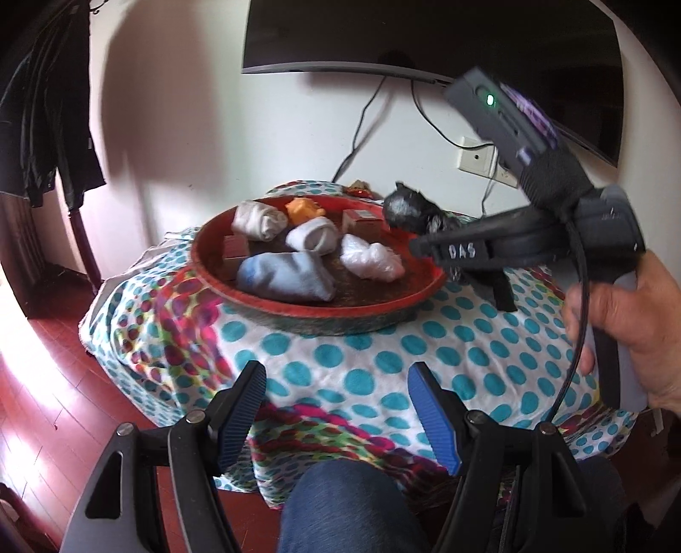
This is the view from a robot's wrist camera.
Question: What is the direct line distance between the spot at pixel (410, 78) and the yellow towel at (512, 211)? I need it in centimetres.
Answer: This photo doesn't show any yellow towel.

Question: Do you have the dotted cloth in sight? Reply YES or NO.
Answer: YES

Question: How far is the bag at (404, 208) from the spot at pixel (425, 185)? I need it in centimetres.
Answer: ~44.2 cm

